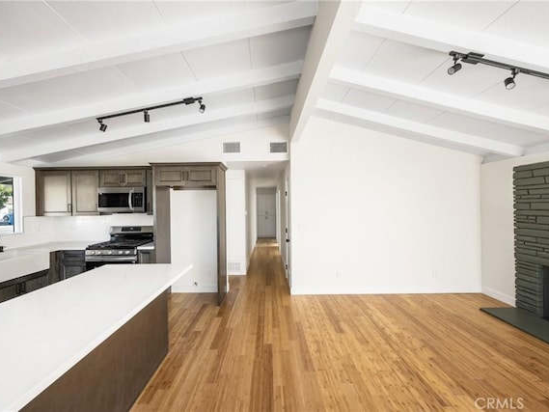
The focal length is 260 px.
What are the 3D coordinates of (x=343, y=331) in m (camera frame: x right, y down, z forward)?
(0.80, 1.48, 3.12)

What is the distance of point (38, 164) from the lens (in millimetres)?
4264

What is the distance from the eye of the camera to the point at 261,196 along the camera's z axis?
39.9 feet

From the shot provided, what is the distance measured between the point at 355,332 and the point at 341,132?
3.06 metres

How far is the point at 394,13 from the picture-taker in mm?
2050

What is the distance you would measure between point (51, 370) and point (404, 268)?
4.70m

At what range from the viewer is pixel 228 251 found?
552 centimetres

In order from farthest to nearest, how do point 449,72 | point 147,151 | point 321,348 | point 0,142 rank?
1. point 147,151
2. point 0,142
3. point 321,348
4. point 449,72

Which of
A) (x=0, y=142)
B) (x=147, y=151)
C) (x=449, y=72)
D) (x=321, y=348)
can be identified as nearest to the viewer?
(x=449, y=72)

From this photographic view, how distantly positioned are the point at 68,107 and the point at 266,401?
353cm

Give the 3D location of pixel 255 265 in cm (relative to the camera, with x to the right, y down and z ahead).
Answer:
(-50, 150, 651)

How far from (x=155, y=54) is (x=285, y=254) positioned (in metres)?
4.88

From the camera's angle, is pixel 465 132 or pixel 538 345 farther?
pixel 465 132

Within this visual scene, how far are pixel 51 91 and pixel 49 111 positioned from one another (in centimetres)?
49

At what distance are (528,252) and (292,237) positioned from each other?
10.6 ft

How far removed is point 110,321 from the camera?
4.35ft

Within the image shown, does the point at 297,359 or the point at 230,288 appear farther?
the point at 230,288

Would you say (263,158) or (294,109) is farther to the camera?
(263,158)

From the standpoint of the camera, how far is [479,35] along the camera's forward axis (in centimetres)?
216

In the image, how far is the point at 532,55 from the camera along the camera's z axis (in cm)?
220

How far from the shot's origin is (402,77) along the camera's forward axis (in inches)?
113

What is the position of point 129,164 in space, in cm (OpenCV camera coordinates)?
(-266, -76, 468)

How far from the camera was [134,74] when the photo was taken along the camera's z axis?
2.48 meters
